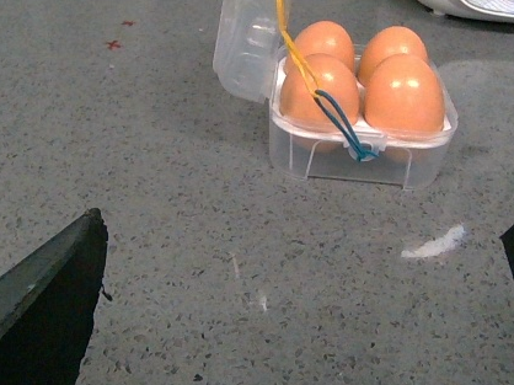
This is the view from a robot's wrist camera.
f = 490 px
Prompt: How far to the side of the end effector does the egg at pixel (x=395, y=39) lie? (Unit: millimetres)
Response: right 69 mm

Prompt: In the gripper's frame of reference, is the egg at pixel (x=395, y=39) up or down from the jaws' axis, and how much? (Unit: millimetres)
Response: down 31 mm

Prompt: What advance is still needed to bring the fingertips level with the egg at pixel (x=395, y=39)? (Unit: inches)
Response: approximately 7.6 in

